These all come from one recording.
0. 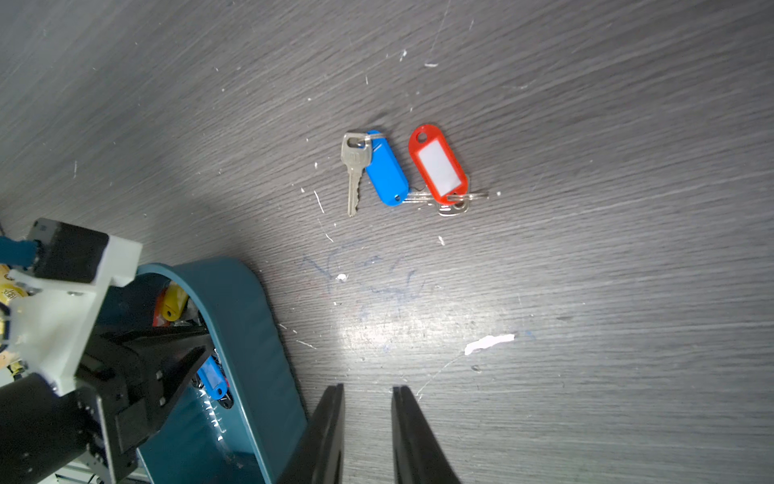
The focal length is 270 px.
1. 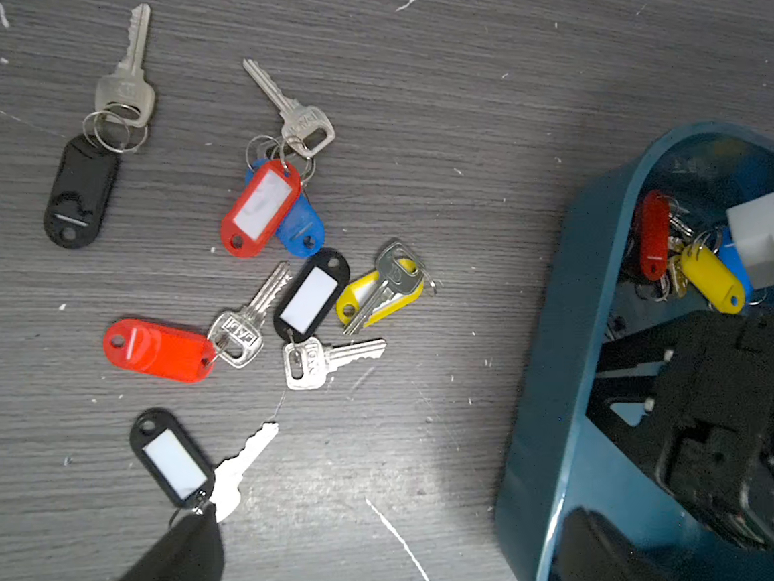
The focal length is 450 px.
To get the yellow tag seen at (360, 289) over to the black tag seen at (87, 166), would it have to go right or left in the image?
left
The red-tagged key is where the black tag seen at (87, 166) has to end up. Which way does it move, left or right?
right
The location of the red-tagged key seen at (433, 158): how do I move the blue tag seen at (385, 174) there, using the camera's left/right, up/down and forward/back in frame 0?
right by 29 mm, up by 6 mm and back by 11 mm
